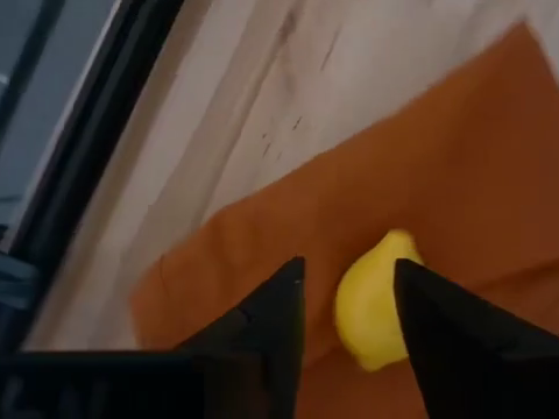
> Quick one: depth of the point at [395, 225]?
Approximately 17.1 centimetres.
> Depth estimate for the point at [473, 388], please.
Approximately 6.1 centimetres.
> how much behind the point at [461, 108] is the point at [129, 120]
Approximately 7.9 centimetres.
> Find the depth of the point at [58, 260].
Approximately 24.1 centimetres.
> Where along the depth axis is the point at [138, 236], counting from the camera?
Approximately 23.4 centimetres.
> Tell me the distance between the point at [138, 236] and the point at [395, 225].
Approximately 15.2 centimetres.
